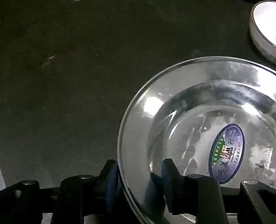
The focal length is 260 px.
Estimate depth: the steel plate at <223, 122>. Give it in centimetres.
19.2 cm.
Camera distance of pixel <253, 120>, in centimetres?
19.1 cm.
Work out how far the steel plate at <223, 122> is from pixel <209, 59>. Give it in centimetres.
5.1 cm.
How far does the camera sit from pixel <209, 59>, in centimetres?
19.7 cm.
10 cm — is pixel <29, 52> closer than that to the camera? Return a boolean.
False
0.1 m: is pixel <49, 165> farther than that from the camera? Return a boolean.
True
